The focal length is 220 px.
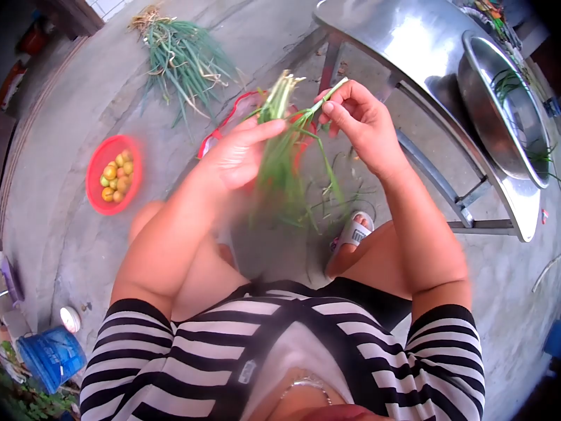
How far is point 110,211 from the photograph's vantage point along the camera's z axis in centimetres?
54.9

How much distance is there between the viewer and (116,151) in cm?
56.9

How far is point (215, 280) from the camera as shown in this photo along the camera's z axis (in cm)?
40.0

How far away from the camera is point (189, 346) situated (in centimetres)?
17.9

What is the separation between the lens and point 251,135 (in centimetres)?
26.7

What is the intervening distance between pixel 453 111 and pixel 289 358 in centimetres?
50.8

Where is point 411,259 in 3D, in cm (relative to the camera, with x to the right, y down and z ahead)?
(20.7, 7.7, 28.7)

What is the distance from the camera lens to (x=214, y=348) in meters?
0.19

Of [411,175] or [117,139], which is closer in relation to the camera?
[411,175]

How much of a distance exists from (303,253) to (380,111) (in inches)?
26.73

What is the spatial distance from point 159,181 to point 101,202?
0.769 ft

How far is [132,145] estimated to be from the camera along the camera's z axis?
54.9cm

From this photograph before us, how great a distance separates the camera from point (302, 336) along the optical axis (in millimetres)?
221

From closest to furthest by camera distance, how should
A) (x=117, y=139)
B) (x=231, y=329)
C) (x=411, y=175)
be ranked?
(x=231, y=329) → (x=411, y=175) → (x=117, y=139)

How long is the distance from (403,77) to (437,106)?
0.08 meters

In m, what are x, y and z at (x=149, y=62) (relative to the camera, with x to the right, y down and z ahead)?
(-0.457, -0.529, 0.526)

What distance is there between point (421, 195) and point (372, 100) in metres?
0.14

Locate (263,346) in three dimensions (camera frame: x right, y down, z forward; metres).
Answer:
(-0.018, 0.154, 0.208)

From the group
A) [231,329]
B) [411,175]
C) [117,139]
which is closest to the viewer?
[231,329]

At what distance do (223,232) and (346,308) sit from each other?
562 mm

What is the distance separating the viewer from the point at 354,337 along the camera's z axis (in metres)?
0.20

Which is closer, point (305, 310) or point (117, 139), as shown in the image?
point (305, 310)
